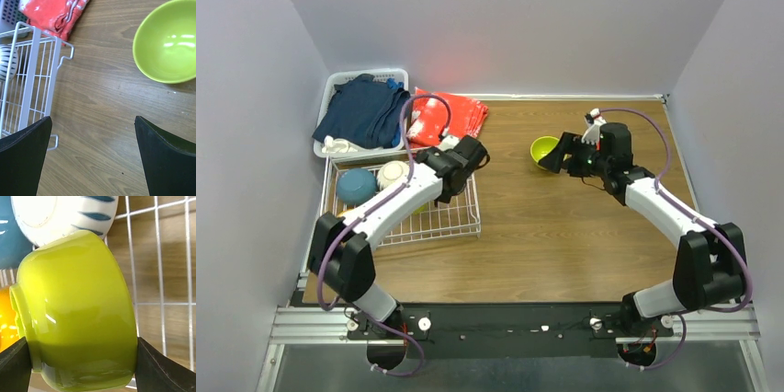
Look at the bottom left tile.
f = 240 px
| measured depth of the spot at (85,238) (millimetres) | 142 |
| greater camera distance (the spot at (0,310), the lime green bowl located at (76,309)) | spot at (0,310) |
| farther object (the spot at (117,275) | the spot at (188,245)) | spot at (188,245) |
